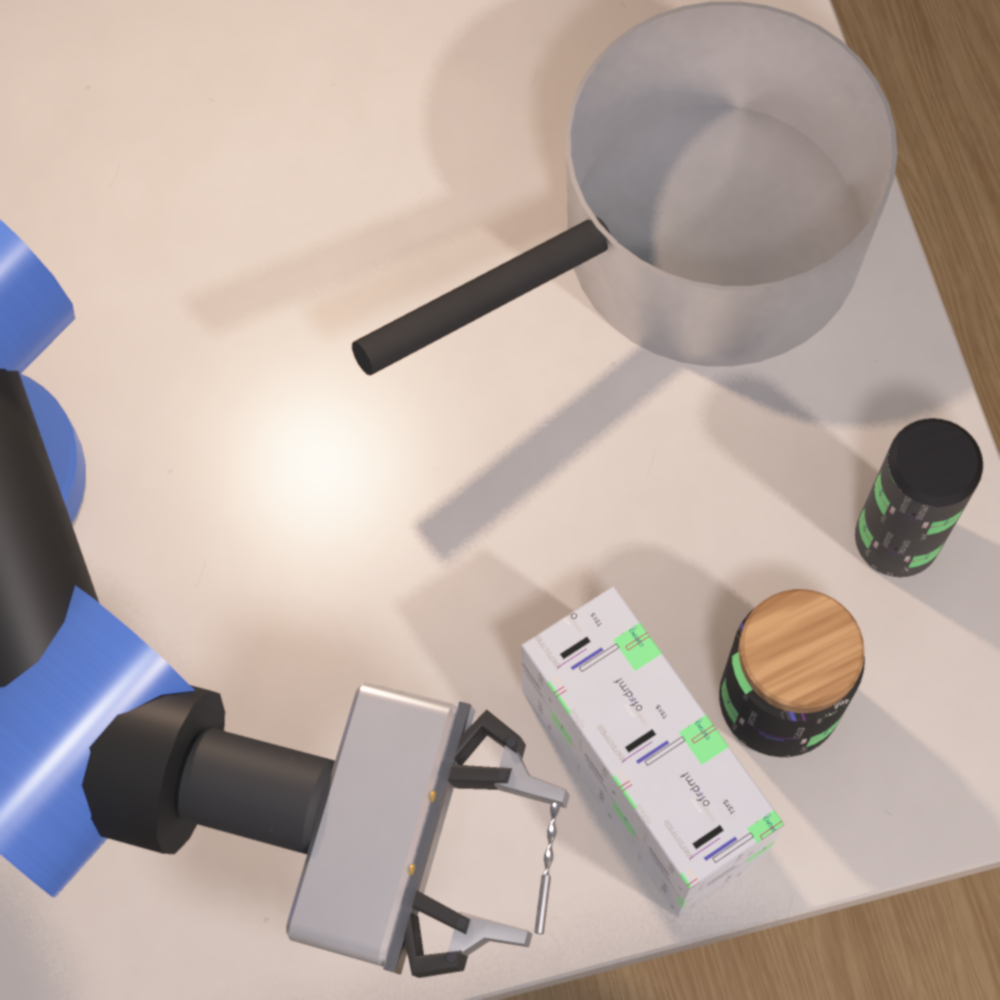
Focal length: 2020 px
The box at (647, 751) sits 43.5in from the camera.
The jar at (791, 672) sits 43.4in from the camera.
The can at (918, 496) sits 44.0in from the camera.
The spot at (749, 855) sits 43.9in from the camera.
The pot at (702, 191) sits 52.4in from the camera.
